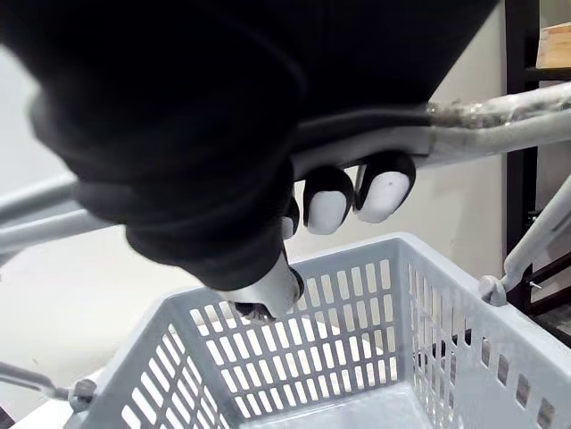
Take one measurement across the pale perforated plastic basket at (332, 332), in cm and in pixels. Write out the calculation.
Actual size: about 25.4 cm
Edge pixels: (136, 332), (544, 332)
Size in pixels = 544 - 136 = 408 px
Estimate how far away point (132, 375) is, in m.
0.192
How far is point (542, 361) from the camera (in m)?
0.103
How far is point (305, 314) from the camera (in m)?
0.282
